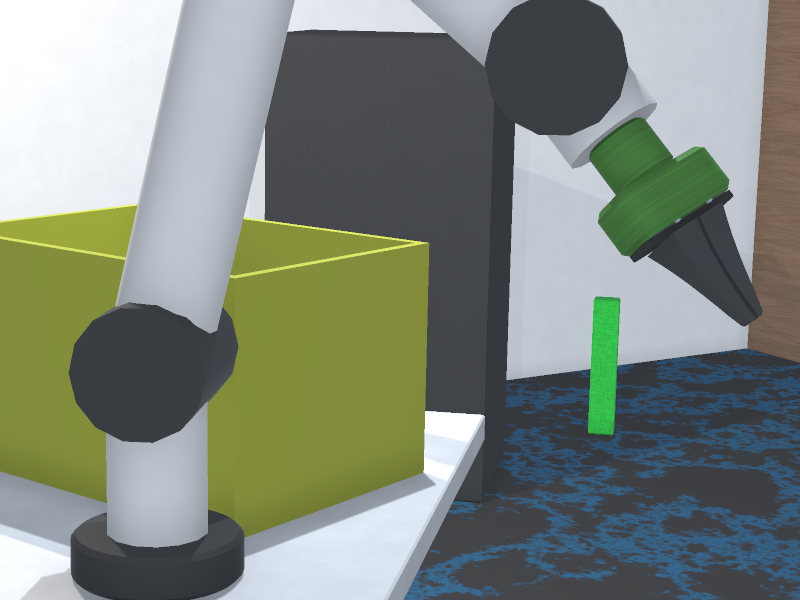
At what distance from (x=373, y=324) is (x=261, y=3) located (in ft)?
1.29

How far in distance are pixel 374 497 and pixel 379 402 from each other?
8.5 cm

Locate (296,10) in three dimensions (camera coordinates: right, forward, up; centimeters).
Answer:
(-26.9, 426.1, 75.3)

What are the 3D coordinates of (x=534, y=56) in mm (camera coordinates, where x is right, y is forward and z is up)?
(96, 1164, 173)

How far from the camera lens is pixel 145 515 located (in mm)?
1223

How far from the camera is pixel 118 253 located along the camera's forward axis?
170.7cm

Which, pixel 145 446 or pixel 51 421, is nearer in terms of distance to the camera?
pixel 145 446

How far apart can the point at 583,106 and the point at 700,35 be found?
13.054 feet

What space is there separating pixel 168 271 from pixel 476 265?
2.42 m

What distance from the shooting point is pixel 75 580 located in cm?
123.9

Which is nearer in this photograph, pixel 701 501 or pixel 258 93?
pixel 258 93

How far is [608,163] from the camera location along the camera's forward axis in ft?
3.89

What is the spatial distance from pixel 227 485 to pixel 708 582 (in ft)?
6.73

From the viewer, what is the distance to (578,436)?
13.921 feet

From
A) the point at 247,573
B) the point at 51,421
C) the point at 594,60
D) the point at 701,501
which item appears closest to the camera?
the point at 594,60

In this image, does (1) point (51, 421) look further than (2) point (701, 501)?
No

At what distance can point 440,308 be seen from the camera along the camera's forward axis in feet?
11.84

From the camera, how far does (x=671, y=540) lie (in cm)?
345.3

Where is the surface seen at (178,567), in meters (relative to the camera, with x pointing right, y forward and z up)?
(-0.163, 1.206, -0.197)

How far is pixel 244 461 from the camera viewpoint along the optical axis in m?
1.34

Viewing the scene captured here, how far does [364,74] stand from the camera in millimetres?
3546

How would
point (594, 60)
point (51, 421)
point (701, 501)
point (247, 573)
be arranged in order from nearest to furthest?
point (594, 60) → point (247, 573) → point (51, 421) → point (701, 501)

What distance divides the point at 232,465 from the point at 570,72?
16.93 inches
